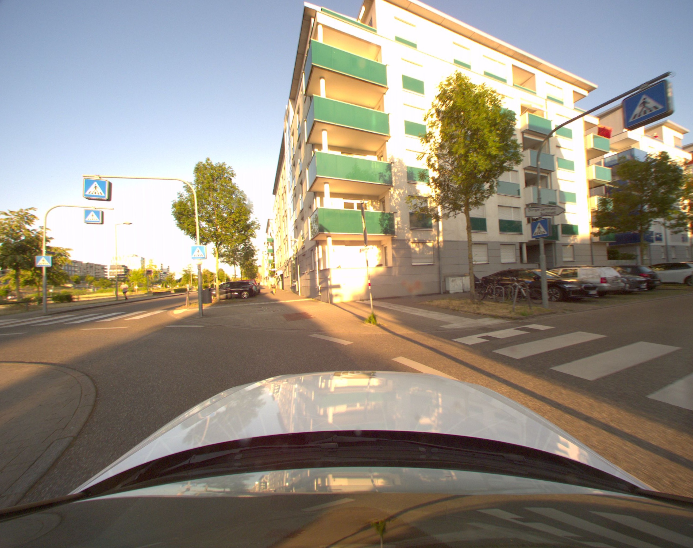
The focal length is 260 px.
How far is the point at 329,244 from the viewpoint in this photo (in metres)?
13.6

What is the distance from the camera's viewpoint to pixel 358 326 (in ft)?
24.6

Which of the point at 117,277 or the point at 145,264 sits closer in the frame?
the point at 117,277

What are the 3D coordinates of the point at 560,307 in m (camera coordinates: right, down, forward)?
(7.45, 1.21, 9.23)

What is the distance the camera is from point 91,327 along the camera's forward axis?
935 centimetres

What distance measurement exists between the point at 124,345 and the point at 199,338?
5.33ft

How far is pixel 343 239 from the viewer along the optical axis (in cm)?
1496

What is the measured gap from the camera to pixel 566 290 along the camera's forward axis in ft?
34.7

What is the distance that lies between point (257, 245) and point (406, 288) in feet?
125

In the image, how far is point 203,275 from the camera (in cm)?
7711

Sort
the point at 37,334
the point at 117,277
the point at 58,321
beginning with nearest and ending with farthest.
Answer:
the point at 37,334
the point at 58,321
the point at 117,277

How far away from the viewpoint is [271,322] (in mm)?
8959

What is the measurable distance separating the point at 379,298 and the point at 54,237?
22.8 m

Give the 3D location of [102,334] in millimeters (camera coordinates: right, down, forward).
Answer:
(-7671, 1891, 8004)

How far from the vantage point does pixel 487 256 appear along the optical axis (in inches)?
716

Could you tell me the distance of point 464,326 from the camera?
7.07 metres

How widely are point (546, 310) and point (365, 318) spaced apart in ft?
19.4

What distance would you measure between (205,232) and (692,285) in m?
28.4

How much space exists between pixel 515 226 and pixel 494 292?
11000mm

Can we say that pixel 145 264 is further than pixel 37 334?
Yes

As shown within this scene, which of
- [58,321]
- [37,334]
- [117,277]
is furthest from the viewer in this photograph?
[117,277]

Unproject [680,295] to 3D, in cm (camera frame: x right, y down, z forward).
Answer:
(1500, 103, 1184)

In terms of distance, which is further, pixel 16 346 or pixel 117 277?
pixel 117 277
